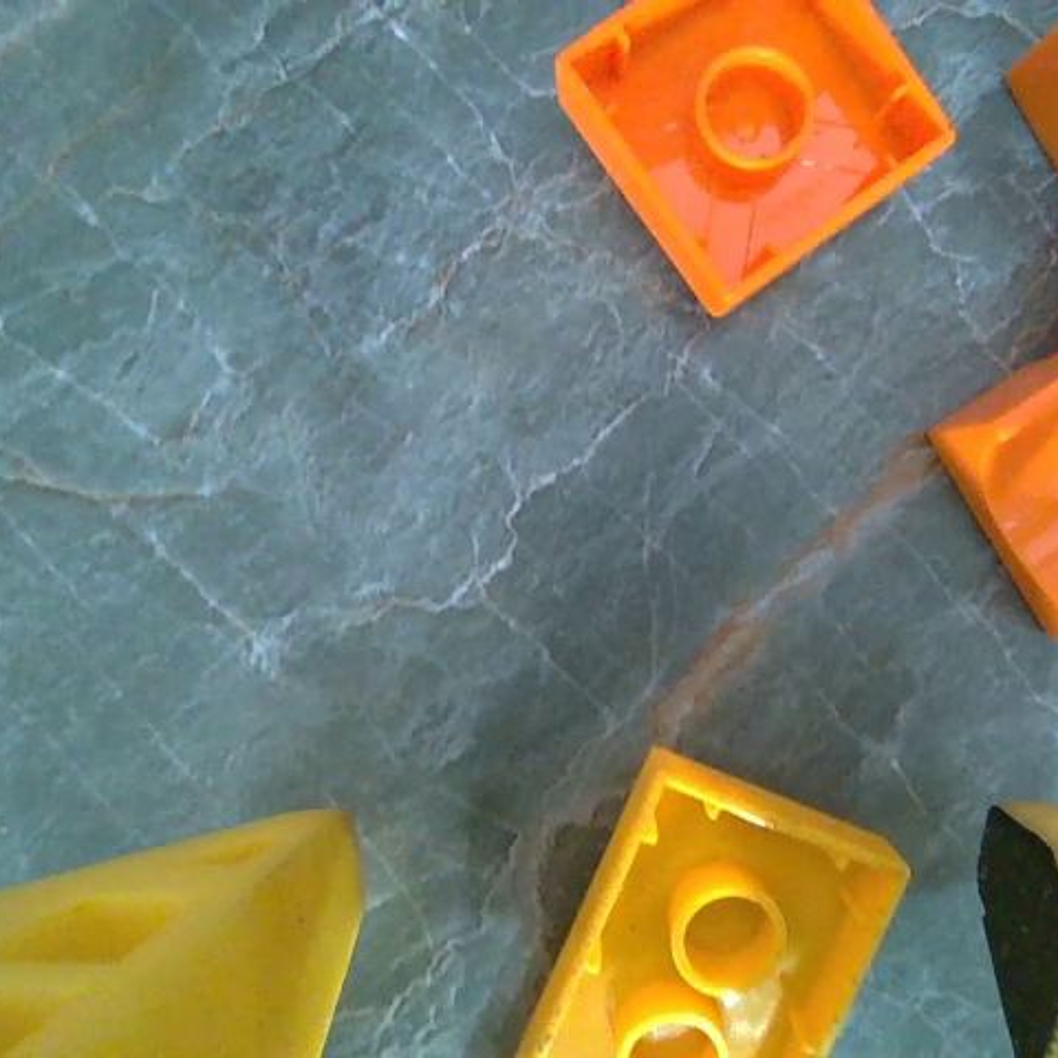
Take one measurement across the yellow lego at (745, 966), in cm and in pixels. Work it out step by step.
True size ≈ 3.2 cm
Endpoints: (588, 897), (846, 1011)
Size in the image = √((846 − 588)² + (1011 − 897)²) = 282 px
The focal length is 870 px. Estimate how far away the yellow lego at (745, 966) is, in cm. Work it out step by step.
Depth = focal length × true size / size in the image = 870 × 3.2 / 282 = 9.9 cm
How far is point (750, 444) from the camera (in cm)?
10.8
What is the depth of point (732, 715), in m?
0.110
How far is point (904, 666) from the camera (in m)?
0.111
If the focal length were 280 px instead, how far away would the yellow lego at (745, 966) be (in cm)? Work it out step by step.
Depth = focal length × true size / size in the image = 280 × 3.2 / 282 = 3.2 cm
